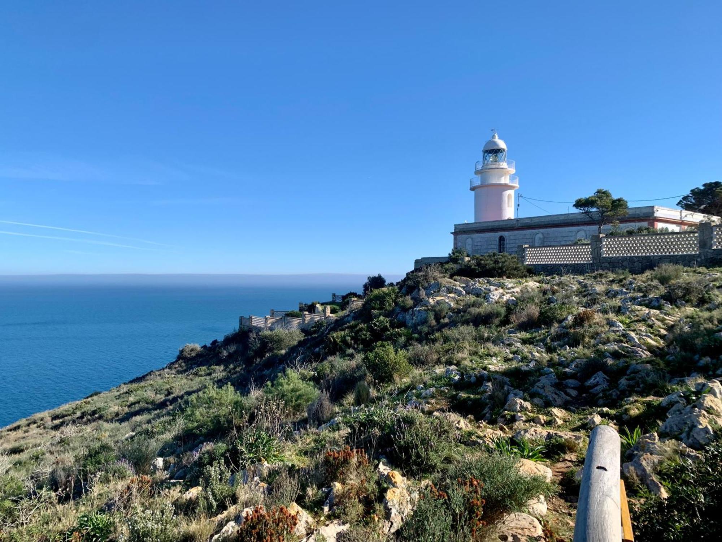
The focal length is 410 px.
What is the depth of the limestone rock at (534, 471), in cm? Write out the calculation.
Edges: (516, 464), (552, 475)
Physical size ≈ 42.0 cm
Apparent size = √((552 − 516)² + (475 − 464)²) = 38 px
Distance = focal length × physical size ÷ apparent size = 410 × 42.0 ÷ 38 = 453.2 cm
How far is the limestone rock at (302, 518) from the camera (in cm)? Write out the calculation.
Edges: (288, 506), (313, 528)
Physical size ≈ 30.8 cm
Apparent size = √((313 − 288)² + (528 − 506)²) = 33 px
Distance = focal length × physical size ÷ apparent size = 410 × 30.8 ÷ 33 = 382.7 cm
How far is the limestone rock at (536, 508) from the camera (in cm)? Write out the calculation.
Edges: (533, 498), (542, 517)
Physical size ≈ 20.0 cm
Apparent size = √((542 − 533)² + (517 − 498)²) = 21 px
Distance = focal length × physical size ÷ apparent size = 410 × 20.0 ÷ 21 = 390.5 cm
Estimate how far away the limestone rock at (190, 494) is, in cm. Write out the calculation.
Edges: (179, 502), (201, 487)
Physical size ≈ 32.2 cm
Apparent size = √((201 − 179)² + (502 − 487)²) = 27 px
Distance = focal length × physical size ÷ apparent size = 410 × 32.2 ÷ 27 = 489.0 cm
